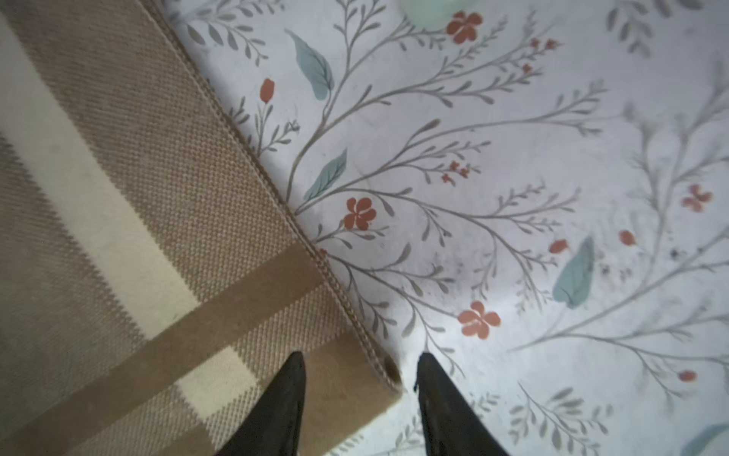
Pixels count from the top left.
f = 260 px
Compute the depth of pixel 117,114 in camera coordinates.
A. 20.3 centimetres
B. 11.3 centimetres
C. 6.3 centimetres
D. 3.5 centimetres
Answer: B
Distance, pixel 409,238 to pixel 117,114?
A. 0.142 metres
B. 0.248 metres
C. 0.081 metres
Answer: A
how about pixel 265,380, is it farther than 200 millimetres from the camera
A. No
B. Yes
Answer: A
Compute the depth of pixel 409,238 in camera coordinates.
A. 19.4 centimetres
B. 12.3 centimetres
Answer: B
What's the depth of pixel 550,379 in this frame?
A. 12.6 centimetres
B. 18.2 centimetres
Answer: A
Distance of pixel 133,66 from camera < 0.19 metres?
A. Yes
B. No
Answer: A
